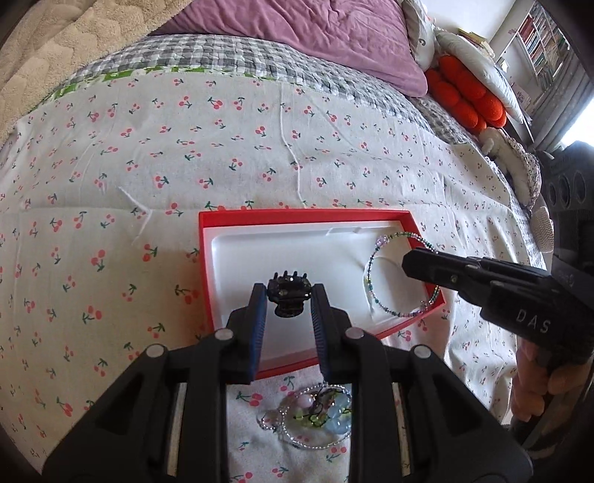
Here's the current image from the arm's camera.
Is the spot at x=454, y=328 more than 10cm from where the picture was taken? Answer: Yep
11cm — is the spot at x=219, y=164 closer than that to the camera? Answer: Nope
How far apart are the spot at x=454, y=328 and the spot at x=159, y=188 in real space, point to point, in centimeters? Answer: approx 35.1cm
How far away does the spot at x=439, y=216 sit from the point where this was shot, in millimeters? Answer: Roughly 292mm.
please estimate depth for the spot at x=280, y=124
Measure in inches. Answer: The depth is 10.2in.
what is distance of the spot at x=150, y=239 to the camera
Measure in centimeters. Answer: About 14.9cm from the camera.
